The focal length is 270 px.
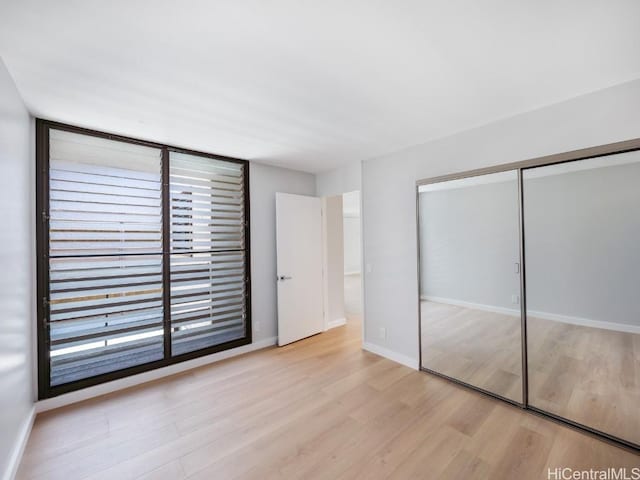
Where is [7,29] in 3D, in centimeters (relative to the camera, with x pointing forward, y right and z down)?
(133, -153, -103)

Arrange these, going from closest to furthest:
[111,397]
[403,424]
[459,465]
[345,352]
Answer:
[459,465], [403,424], [111,397], [345,352]

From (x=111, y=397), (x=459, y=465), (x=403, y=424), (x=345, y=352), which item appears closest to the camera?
(x=459, y=465)

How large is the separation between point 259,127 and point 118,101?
1069 millimetres

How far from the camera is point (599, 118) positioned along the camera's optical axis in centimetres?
197

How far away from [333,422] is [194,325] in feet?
6.47

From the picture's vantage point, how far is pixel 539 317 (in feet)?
7.54

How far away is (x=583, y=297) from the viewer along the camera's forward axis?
2125 millimetres

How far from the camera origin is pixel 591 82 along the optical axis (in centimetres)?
187

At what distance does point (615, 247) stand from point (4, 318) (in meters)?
4.06

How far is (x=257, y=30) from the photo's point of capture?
4.44 ft

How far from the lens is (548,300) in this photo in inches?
89.0

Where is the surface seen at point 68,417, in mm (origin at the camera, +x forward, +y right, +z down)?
(2273, -2103, 1484)

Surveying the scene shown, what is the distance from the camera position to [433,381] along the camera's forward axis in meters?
2.78

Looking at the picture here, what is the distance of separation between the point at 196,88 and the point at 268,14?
863 millimetres

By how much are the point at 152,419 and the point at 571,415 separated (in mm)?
3320

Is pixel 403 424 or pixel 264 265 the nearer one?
pixel 403 424

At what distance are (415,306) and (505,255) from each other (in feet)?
3.46

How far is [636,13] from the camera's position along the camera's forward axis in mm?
1295

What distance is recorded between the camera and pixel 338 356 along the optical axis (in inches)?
134

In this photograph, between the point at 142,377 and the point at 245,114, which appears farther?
the point at 142,377

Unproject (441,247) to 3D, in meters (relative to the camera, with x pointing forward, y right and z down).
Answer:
(2.91, 1.30, 0.08)

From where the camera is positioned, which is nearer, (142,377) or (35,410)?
(35,410)
